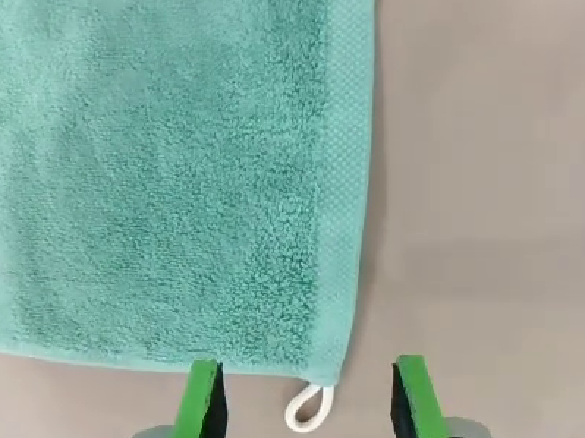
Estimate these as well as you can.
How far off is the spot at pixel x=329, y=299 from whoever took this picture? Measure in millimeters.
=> The camera is 228 mm from the spot at pixel x=329, y=299.
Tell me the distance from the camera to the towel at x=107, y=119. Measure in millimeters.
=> Estimated at 221 mm.
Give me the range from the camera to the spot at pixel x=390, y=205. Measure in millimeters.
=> About 220 mm.
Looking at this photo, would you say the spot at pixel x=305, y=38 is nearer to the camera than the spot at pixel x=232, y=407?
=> Yes.
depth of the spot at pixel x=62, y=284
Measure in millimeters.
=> 244 mm.
